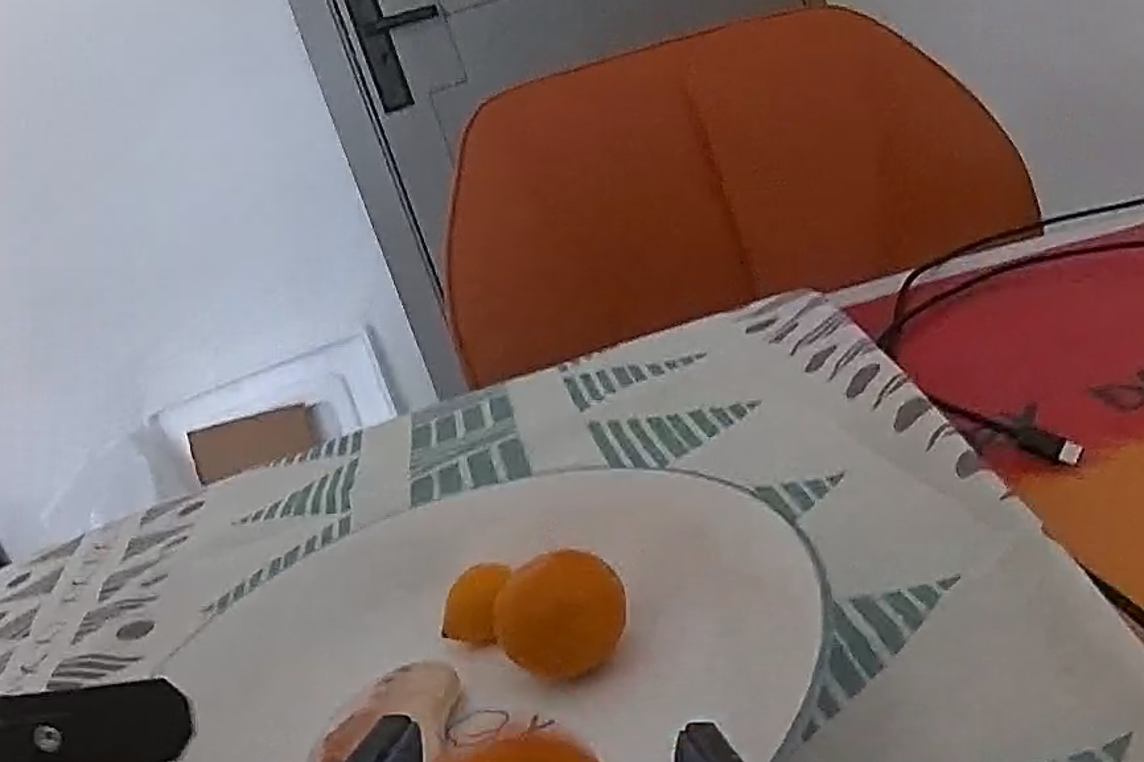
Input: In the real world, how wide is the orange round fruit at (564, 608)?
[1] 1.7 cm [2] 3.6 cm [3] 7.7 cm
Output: [2] 3.6 cm
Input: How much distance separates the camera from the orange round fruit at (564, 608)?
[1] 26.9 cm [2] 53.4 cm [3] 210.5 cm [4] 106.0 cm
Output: [1] 26.9 cm
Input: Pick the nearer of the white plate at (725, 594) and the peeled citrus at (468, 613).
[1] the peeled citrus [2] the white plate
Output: [2] the white plate
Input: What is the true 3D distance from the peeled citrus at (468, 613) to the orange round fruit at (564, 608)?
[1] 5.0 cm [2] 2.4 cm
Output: [1] 5.0 cm
